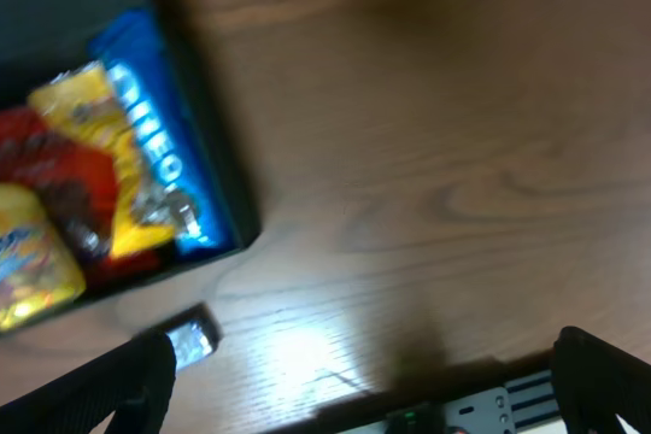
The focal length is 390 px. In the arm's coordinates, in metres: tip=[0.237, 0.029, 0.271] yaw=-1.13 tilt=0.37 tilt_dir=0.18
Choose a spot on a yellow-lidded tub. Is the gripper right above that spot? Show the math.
Yellow-lidded tub: pixel (29, 275)
Going straight down, the gripper lands at: (331, 229)
Error right in the picture ≈ -0.210 m
Error up in the picture ≈ -0.020 m
Picture right, in the arm's axes = (cos(yaw), sin(yaw)) = (cos(-1.13), sin(-1.13)) = (0.427, -0.904)
Picture up, in the arm's axes = (-sin(yaw), cos(yaw)) = (0.904, 0.427)
Move = error right × picture right + error up × picture up = -0.210 × (0.427, -0.904) + (-0.020) × (0.904, 0.427) = (-0.108, 0.181) m
Target = tip + move = (0.237, 0.029) + (-0.108, 0.181) = (0.129, 0.210) m
Length of the move = √((-0.108)² + 0.181²) = 0.211 m
Lined up (within 0.02 m)? 0.211 ≥ 0.02, so no
